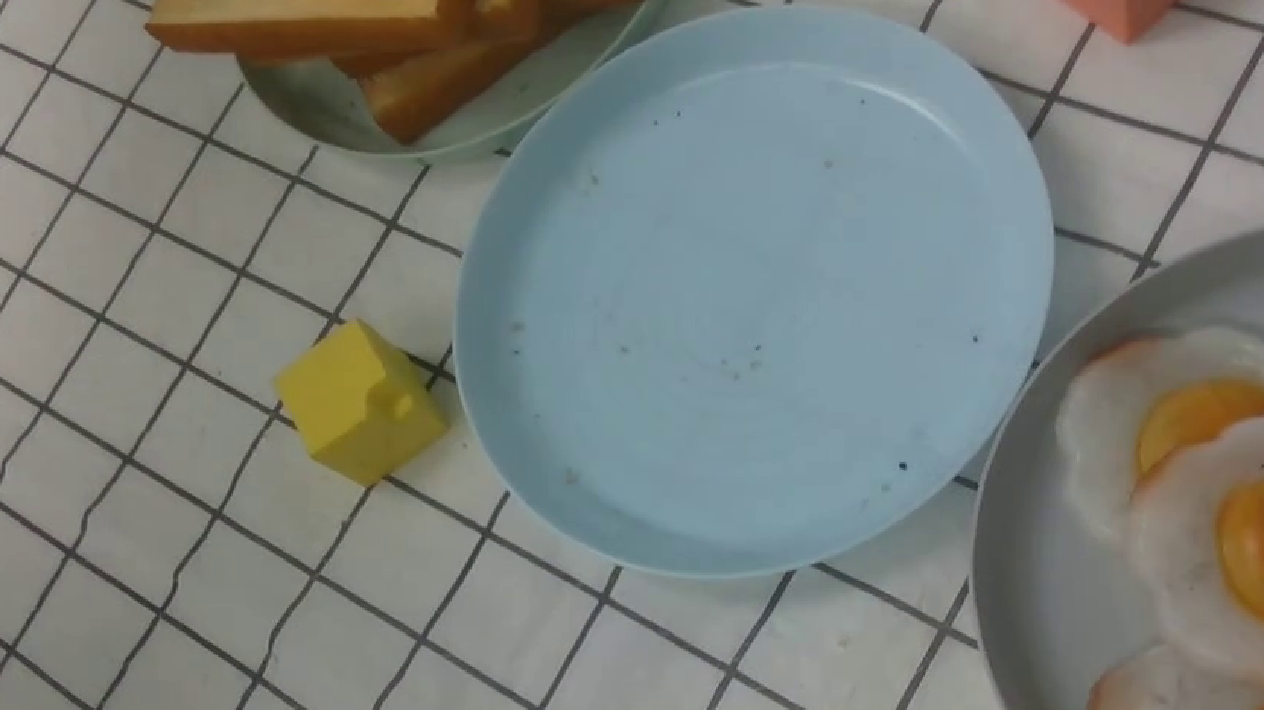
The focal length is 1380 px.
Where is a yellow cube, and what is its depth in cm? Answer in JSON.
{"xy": [365, 414], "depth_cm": 43.4}
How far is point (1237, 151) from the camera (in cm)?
39.6
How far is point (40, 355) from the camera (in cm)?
53.5
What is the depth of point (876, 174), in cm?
43.1
